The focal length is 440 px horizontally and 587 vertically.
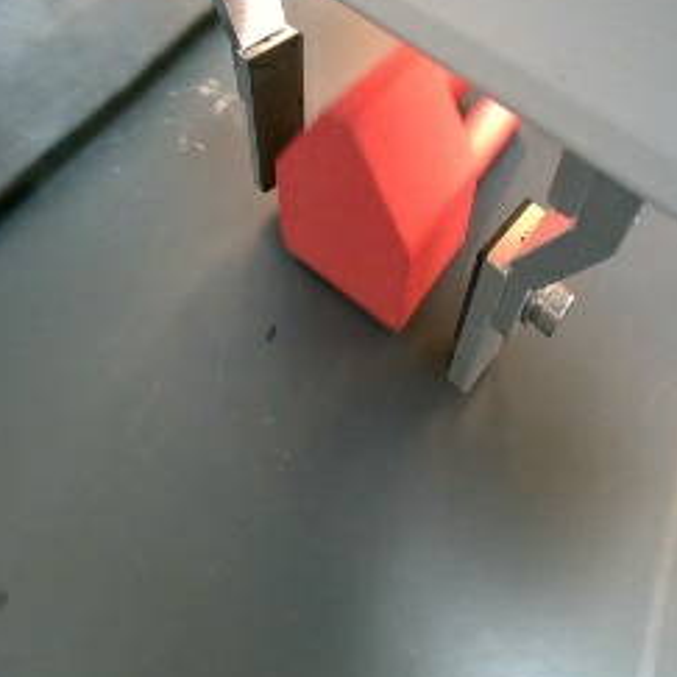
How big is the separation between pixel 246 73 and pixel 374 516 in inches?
4.47

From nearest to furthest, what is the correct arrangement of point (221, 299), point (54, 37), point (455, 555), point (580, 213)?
point (580, 213) → point (455, 555) → point (221, 299) → point (54, 37)

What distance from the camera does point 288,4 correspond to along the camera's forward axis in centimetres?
25.4

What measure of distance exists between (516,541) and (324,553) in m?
0.051

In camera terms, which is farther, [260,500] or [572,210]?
[260,500]

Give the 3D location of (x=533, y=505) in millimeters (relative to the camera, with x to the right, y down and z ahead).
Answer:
(53, 34, 118)

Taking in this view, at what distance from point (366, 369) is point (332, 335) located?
0.015 meters

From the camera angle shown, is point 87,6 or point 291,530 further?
point 87,6

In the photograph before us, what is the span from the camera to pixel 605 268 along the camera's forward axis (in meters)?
0.153

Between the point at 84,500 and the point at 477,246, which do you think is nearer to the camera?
the point at 84,500

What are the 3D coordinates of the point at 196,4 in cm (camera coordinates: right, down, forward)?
(-7.7, -13.5, 23.2)

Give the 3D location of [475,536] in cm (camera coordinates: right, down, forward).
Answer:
(3.6, 3.9, 11.6)

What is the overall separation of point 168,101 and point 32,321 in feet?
0.350

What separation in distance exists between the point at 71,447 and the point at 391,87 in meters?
0.126

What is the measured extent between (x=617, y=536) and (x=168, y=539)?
120mm

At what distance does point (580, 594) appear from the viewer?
10.8 centimetres

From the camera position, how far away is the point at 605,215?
85 millimetres

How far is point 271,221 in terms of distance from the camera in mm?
174

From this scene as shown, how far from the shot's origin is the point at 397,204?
0.120 metres

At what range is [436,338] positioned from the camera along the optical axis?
0.473 feet

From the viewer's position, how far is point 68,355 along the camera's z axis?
0.494 feet

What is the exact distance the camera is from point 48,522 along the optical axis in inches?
4.89

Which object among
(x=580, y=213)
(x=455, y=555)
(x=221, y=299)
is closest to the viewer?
(x=580, y=213)
